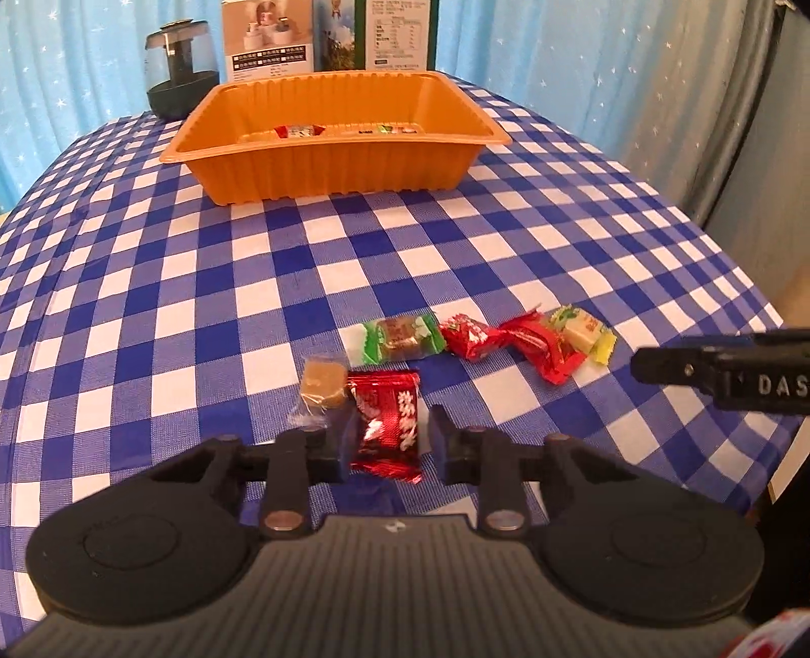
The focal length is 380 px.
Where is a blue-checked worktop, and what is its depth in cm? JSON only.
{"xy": [456, 243], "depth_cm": 26.7}
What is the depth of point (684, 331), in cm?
21.9
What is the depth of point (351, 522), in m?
0.060
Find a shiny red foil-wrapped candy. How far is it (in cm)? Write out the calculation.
Position in the image: (386, 423)
Opposite edges: (383, 371), (385, 477)
Apparent size = sqrt((385 - 383)^2 + (477 - 371)^2) = 106 px
Physical size ≈ 4.4 cm
Distance from the camera = focal length * physical size / apparent size = 380 * 4.4 / 106 = 15.8 cm
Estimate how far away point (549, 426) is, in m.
0.173
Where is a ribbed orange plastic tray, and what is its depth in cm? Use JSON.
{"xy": [324, 167], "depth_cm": 27.2}
